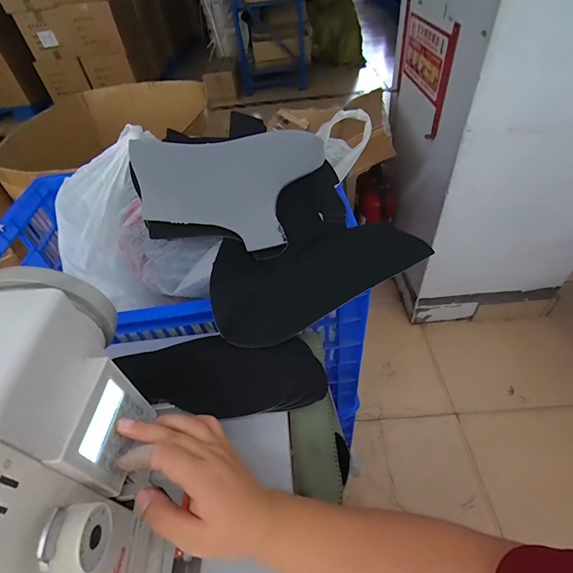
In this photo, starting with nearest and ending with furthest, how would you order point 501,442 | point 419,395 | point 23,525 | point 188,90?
point 23,525 → point 501,442 → point 419,395 → point 188,90

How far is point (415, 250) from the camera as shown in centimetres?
47.4

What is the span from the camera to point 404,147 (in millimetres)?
1222

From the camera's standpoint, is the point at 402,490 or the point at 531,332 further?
the point at 531,332

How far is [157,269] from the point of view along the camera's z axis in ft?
1.695

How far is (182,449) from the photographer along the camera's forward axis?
0.273 meters

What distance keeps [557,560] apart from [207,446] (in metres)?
0.278

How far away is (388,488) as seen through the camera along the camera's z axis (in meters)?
0.963

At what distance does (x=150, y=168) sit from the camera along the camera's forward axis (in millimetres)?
442

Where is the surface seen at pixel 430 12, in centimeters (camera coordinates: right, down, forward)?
(38.1, -72.5, 90.0)

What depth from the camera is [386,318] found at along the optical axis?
135.5 cm

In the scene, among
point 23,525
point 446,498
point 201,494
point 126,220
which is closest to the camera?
point 23,525

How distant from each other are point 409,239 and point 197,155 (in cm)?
32.6

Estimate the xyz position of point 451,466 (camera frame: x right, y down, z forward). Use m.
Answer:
(0.498, 0.543, 1.025)

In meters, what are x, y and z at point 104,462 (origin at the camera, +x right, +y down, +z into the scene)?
(-0.141, 0.136, 0.264)

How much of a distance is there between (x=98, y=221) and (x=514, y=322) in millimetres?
1437

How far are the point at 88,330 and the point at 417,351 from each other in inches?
49.36

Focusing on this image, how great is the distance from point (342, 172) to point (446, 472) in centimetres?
93.7

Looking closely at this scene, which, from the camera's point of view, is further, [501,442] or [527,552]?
[501,442]

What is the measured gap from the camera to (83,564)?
8.27 inches

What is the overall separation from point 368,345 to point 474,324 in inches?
16.95

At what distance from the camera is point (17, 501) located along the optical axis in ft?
0.643

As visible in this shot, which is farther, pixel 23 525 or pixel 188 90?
pixel 188 90
